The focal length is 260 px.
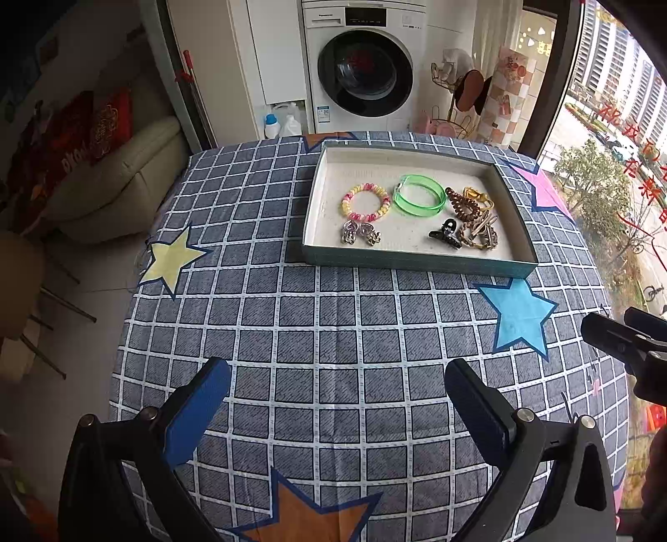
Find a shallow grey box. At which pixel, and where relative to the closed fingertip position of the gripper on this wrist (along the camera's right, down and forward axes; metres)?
[417,263], offset (0.090, -0.059, 0.143)

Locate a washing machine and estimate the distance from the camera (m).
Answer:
[363, 71], 0.919 m

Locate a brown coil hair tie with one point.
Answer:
(462, 204)

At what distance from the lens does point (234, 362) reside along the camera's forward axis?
245 mm

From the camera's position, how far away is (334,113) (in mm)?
1224

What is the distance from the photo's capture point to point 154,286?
298mm

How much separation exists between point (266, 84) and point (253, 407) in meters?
1.500

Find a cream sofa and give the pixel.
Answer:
(109,184)

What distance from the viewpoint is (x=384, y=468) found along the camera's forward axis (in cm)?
18.9

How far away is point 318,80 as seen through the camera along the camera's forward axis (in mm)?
1038

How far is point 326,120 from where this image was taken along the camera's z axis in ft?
4.154

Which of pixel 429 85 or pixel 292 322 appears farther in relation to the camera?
pixel 429 85

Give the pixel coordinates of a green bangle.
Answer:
(419, 200)

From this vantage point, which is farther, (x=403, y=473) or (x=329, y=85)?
(x=329, y=85)

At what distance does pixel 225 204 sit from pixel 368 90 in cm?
111.6

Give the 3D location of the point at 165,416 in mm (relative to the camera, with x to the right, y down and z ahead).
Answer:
(-58, 45, 65)

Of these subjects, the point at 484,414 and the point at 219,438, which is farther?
the point at 219,438

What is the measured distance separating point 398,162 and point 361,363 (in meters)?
0.318

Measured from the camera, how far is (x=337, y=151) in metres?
0.375

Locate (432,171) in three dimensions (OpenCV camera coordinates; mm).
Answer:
(159, -188, 377)

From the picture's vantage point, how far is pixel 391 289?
278 mm

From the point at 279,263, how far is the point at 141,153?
38.99 inches
